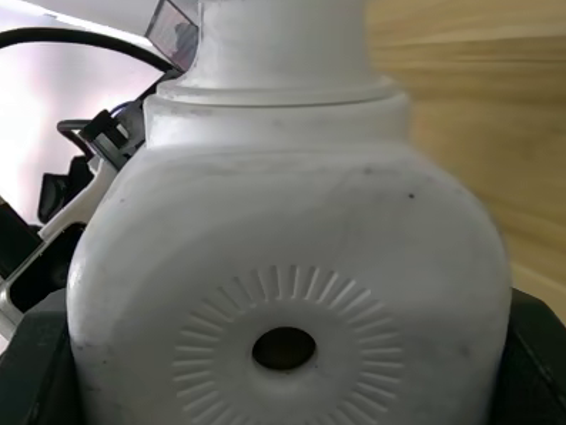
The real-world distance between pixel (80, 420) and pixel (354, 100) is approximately 5.4 centimeters.
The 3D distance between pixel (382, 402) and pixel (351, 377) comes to 0.6 centimeters.
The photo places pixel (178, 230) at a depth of 6.4 centimeters.
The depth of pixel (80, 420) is 7.1 centimeters.
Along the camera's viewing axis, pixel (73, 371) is 6.9 centimeters out.
